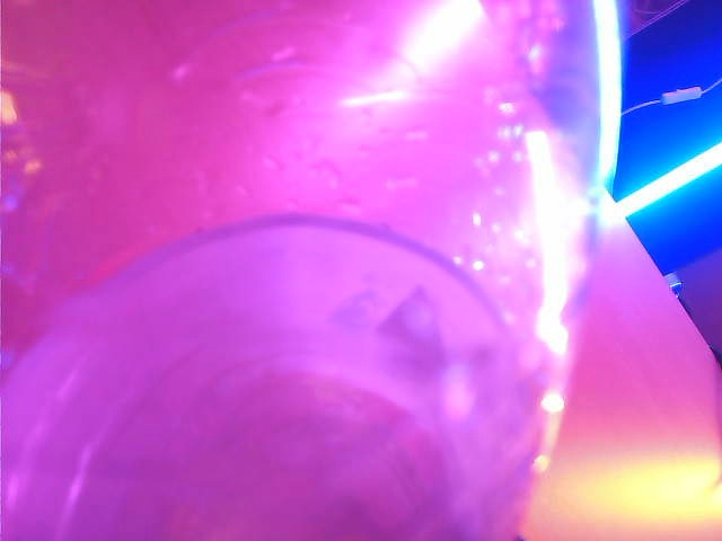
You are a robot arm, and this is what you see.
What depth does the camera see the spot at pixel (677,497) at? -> Approximately 0.488 meters.
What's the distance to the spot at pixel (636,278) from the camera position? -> Approximately 0.621 meters.
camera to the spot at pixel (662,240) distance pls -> Approximately 1.017 meters.
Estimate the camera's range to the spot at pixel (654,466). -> Approximately 0.485 meters.
